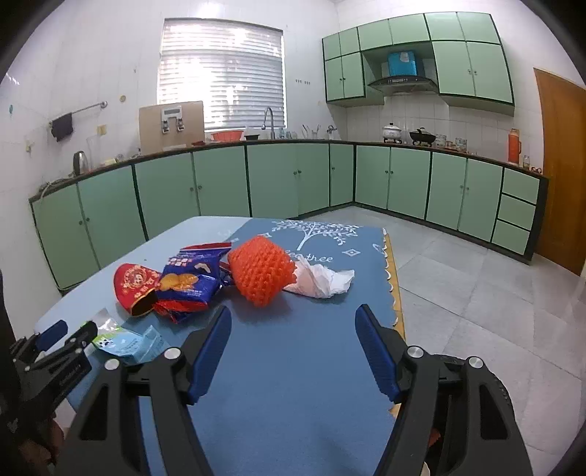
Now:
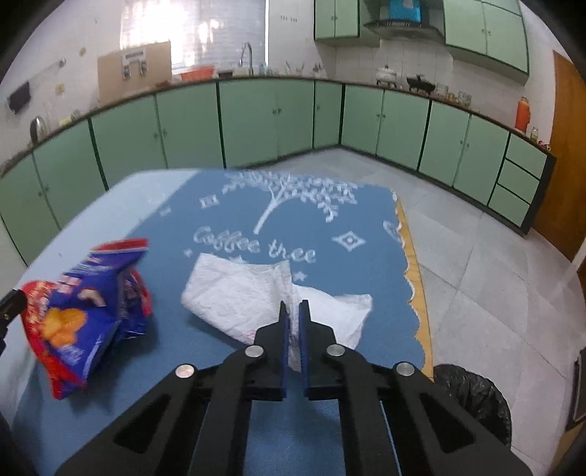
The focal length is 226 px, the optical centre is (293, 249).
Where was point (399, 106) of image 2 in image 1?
[404, 160]
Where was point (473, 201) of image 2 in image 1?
[477, 240]
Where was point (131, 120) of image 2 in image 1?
[171, 173]
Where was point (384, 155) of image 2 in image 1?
[394, 209]
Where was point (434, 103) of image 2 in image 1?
[434, 153]
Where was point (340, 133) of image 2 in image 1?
[354, 191]
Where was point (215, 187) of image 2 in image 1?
[266, 228]
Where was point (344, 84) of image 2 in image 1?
[355, 144]
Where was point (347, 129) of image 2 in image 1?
[360, 187]
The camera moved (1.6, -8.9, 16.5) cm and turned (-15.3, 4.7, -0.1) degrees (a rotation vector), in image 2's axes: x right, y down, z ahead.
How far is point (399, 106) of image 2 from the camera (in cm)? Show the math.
Match in image 1: (404, 160)
Lens distortion: too large to triangulate
Estimated depth ~ 157.9 cm
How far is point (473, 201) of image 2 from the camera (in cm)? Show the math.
Match in image 1: (477, 240)
Lens distortion: too large to triangulate
Estimated depth ~ 145.3 cm
